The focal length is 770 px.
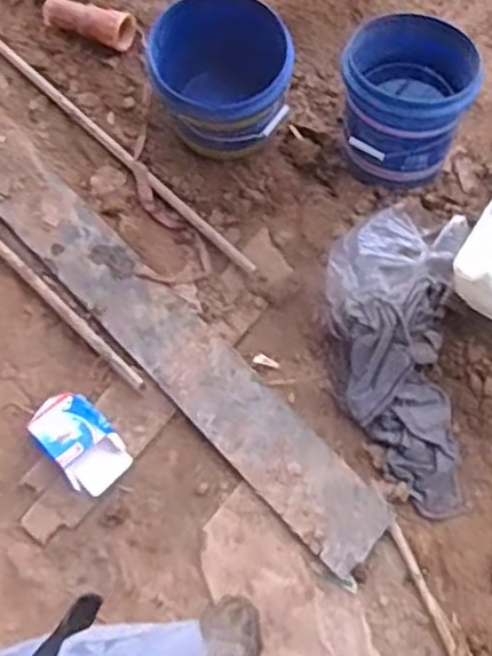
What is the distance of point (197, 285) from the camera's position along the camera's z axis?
5.134 ft

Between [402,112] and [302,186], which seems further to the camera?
[302,186]

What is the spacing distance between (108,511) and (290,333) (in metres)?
0.453

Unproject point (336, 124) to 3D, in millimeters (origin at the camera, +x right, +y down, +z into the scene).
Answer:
(199, -448, 1648)

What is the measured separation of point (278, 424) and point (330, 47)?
0.825 meters

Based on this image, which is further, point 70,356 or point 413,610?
point 70,356

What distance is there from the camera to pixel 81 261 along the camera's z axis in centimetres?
159.0

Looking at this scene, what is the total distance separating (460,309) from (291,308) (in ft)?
1.102

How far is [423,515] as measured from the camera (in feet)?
4.622

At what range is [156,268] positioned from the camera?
158.5cm

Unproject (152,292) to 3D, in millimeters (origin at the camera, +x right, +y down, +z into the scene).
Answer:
(-182, -74, 1572)

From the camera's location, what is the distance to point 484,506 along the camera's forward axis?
140.0 centimetres

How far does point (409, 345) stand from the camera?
142.7 cm

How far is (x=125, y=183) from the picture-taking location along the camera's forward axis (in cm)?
163.1

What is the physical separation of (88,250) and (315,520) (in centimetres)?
68.1

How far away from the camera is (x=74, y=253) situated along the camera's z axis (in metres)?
1.595

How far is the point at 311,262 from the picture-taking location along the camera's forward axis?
158.8 centimetres

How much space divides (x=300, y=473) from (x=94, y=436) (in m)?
0.379

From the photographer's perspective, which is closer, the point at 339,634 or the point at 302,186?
the point at 339,634

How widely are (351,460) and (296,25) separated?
3.067 ft

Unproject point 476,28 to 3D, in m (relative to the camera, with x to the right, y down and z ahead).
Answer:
(0.563, -0.731, 1.757)
